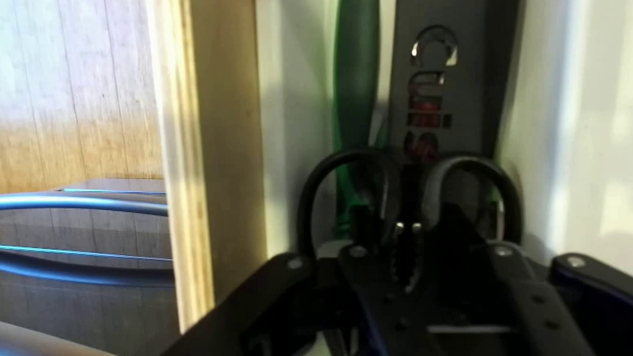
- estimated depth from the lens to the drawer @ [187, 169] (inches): 4.5
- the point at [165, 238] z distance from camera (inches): 24.4
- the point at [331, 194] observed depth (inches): 6.7
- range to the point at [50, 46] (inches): 40.8
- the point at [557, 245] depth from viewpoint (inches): 5.4
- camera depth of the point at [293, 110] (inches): 6.0
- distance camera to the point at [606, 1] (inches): 5.9
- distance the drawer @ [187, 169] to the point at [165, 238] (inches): 21.5
